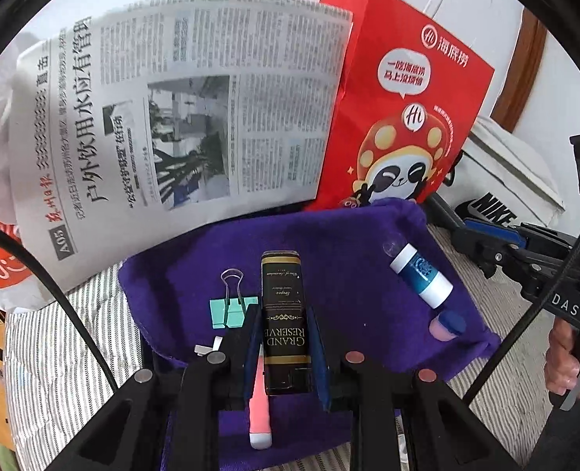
**Check which of point <148, 325> and point <366, 320> is farther from the camera.**
Point <366, 320>

**The purple cloth at <347, 245> is how far from the camera? Round it.**
Around 27 centimetres

**Looking at this photo, what's the depth of the green binder clip? Round it.**
Around 19 centimetres

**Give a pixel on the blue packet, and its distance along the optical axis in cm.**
No blue packet in this image

**How far away from the viewer does point <394, 326> sit? Round it.**
Around 22 centimetres

